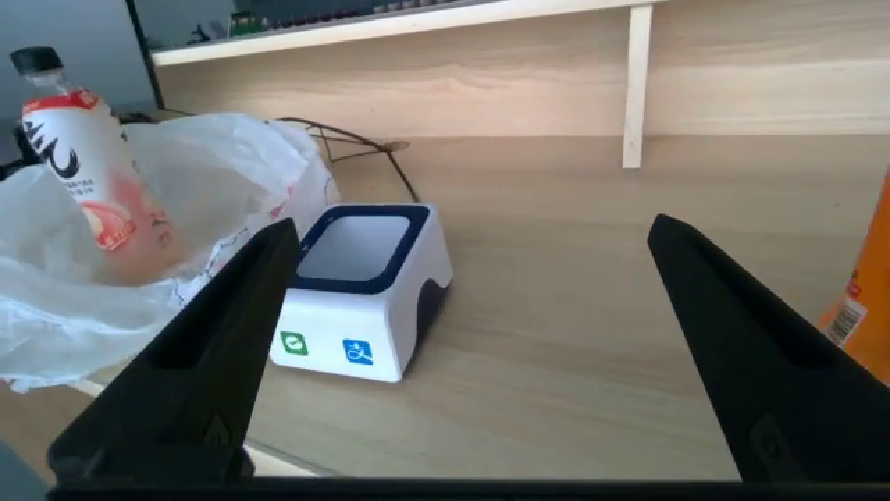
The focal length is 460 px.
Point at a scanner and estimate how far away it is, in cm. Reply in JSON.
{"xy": [365, 291], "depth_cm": 26.5}
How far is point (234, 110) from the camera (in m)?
0.84
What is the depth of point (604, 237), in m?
0.39
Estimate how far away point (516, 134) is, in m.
0.64
